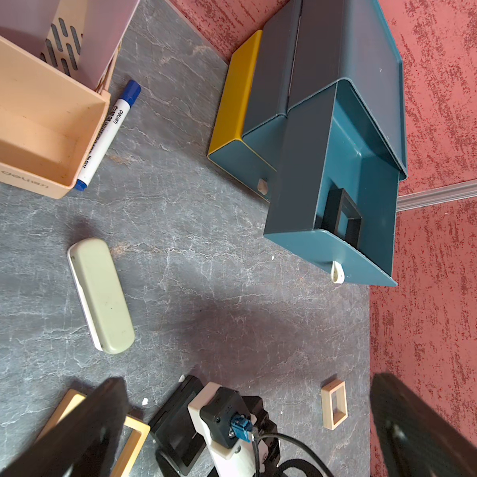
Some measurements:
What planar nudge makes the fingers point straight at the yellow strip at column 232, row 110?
2.4 centimeters to the left / 6.5 centimeters up
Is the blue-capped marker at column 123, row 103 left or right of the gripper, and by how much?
14.6 centimeters to the left
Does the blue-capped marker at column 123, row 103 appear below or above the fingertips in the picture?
above
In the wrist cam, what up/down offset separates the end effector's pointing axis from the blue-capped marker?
7.6 centimeters up
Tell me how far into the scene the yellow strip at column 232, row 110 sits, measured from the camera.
around 39.0 centimeters
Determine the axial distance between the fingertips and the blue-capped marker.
around 28.2 centimeters
